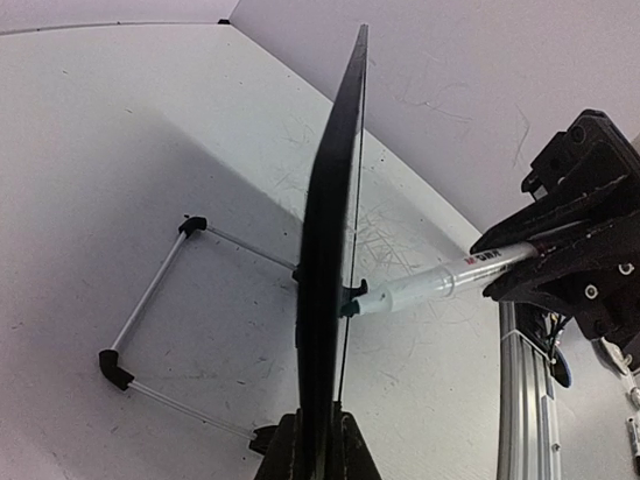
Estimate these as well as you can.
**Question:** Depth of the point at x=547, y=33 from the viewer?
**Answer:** 55.7 cm

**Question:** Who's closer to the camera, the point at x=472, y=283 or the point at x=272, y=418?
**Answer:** The point at x=472, y=283

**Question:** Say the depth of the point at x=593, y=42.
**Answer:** 52.9 cm

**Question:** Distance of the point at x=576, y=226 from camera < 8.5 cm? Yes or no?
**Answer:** No

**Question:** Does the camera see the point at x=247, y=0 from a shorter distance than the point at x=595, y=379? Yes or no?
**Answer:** No

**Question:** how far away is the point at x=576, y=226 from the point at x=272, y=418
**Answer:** 21.3 cm

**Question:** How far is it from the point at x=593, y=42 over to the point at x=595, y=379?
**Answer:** 62.7 cm

